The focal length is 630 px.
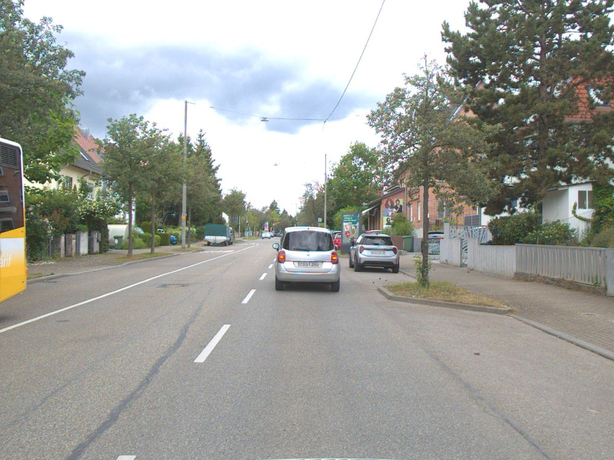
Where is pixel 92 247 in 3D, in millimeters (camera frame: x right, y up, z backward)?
(-11609, -916, -33935)

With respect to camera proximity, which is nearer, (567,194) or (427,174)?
(427,174)

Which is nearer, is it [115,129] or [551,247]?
[551,247]

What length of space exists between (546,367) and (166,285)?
1188 centimetres

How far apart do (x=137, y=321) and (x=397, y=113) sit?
8.34m

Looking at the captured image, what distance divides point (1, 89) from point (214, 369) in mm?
10600

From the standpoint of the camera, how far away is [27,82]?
48.6 ft

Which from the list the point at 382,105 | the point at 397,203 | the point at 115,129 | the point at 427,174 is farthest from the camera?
the point at 397,203

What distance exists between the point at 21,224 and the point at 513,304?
9.55m

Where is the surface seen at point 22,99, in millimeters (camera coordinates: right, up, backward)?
(-7160, 3123, -15752)

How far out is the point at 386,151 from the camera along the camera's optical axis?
16.4m

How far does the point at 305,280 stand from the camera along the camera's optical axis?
15.0 meters

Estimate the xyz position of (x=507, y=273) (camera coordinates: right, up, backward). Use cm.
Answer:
(664, -137, -2083)

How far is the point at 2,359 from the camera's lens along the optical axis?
297 inches

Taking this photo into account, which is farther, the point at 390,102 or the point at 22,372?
the point at 390,102

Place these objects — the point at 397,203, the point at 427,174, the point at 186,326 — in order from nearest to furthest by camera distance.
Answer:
the point at 186,326 → the point at 427,174 → the point at 397,203

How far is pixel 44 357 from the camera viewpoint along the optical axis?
25.0ft

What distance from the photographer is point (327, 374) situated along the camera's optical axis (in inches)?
272

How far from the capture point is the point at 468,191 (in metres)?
14.5

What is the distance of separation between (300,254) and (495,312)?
475cm

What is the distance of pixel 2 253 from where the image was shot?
9786 mm

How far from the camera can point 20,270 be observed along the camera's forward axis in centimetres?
1046

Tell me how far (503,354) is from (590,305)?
5313mm
